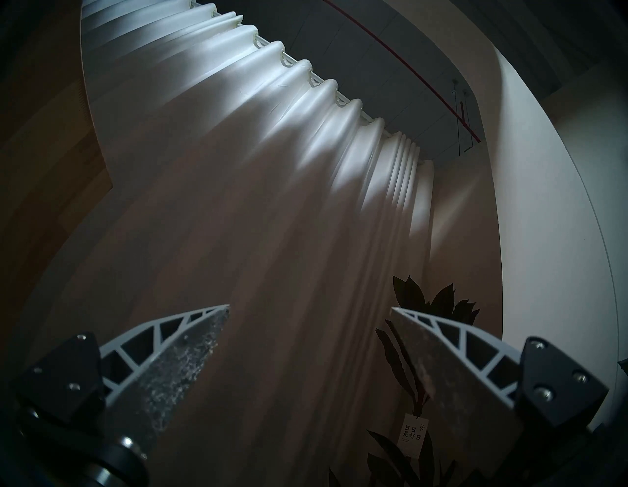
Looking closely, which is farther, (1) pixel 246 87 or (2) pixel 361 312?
(1) pixel 246 87

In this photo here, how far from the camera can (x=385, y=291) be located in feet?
3.84

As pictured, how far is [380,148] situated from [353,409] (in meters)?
1.60

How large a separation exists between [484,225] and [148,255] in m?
1.68

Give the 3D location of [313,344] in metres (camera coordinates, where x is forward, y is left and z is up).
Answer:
(0.904, -0.013, -0.398)

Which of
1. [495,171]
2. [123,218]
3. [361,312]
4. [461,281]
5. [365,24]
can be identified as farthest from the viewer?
[365,24]

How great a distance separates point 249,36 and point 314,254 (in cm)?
155.1

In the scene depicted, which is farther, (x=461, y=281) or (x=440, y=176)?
(x=440, y=176)

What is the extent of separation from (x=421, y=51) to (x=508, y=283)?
3.84m

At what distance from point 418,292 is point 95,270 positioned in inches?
43.34

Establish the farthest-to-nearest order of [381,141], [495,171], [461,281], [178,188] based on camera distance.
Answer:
[381,141]
[461,281]
[178,188]
[495,171]

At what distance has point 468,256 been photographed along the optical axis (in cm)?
130.2

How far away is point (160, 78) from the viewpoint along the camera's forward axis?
39.38 inches

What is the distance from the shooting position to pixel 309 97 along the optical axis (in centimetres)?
147.6

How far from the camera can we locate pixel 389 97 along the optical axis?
3.39 m

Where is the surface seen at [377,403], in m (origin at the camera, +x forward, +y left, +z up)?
(0.934, -0.283, -0.685)

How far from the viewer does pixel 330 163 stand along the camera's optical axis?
1.32 m

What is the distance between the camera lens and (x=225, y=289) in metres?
0.83

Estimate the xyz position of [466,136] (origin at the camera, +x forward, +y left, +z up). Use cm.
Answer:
(326.5, -234.6, 157.2)

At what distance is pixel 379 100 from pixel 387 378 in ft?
12.40

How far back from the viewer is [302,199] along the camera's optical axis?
3.699 feet

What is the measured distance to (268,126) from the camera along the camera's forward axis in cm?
125.7

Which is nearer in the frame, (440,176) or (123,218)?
(123,218)
